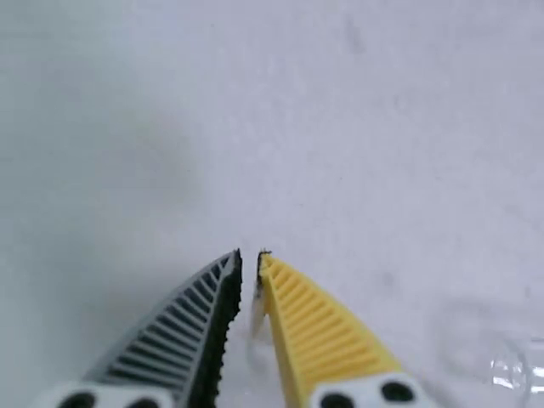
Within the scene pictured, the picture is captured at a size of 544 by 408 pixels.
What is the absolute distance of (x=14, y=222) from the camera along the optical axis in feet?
0.697

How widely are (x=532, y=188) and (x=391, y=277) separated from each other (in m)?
0.071

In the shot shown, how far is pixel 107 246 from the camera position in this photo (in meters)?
0.206

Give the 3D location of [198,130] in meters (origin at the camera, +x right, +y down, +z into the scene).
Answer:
(-0.036, -0.036, 0.184)

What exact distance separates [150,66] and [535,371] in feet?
0.761

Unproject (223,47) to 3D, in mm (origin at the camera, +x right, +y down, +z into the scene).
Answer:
(-23, -72, 173)

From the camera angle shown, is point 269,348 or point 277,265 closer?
point 277,265

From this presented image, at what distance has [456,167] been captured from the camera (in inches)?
6.58

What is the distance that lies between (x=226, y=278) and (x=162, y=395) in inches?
1.73

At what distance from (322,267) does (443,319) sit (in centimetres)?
6.2

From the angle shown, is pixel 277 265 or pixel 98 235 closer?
pixel 277 265

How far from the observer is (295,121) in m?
0.175

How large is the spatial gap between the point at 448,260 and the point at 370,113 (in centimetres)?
7.6

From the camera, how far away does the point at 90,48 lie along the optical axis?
0.183 meters

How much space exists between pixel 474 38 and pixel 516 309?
0.121 meters

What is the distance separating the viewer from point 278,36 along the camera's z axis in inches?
6.62

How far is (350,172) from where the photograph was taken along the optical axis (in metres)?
0.176

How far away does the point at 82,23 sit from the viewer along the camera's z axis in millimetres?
181

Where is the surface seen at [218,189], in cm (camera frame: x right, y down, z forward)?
(-2.7, -0.8, 18.9)

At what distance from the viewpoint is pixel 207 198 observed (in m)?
0.191
